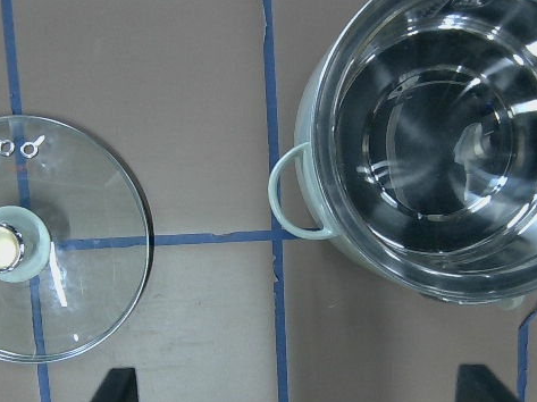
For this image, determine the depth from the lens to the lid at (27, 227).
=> 0.465 meters
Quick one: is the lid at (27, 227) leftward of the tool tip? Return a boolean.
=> true
